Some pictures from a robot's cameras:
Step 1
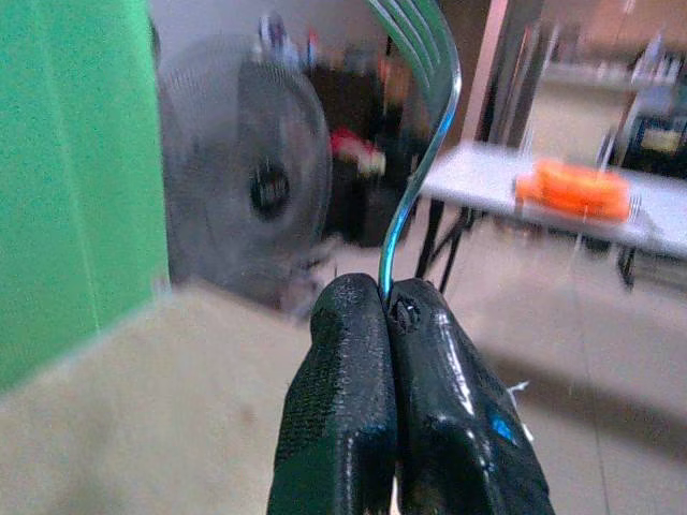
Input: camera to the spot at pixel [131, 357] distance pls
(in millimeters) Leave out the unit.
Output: 369
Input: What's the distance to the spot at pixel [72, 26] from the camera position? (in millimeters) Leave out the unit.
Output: 286
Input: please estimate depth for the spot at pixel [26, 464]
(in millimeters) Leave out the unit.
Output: 280
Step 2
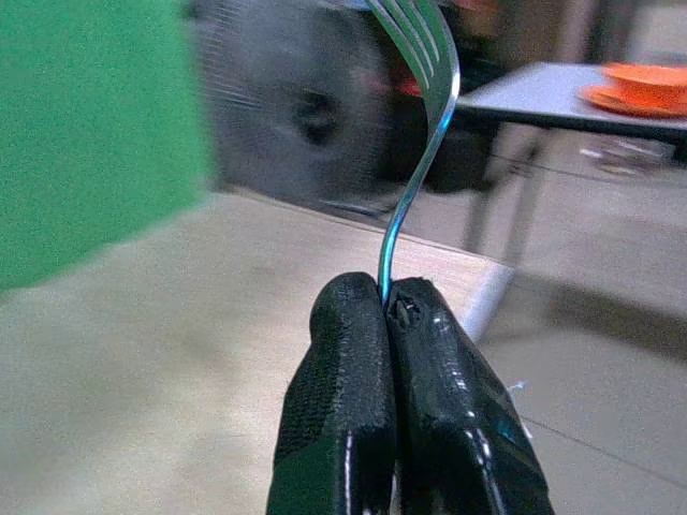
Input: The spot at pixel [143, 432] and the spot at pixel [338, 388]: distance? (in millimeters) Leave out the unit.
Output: 244
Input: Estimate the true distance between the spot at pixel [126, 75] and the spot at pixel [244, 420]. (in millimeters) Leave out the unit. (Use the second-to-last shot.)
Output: 275
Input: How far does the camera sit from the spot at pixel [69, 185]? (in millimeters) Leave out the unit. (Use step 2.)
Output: 380
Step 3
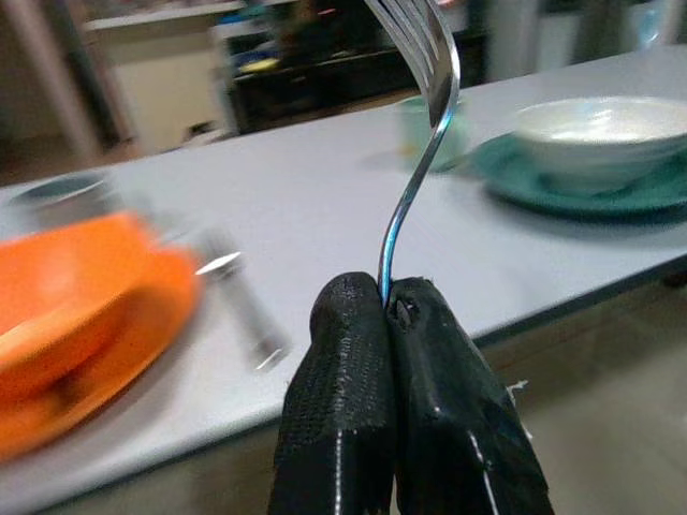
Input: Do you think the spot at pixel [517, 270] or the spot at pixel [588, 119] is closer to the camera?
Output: spot at pixel [517, 270]
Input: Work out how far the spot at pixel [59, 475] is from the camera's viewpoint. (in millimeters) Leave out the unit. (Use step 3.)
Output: 210
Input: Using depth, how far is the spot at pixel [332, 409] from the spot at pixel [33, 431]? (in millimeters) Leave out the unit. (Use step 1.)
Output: 335
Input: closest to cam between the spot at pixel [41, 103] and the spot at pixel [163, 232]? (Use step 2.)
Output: spot at pixel [41, 103]
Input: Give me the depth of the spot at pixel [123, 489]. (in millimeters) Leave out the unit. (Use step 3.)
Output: 210
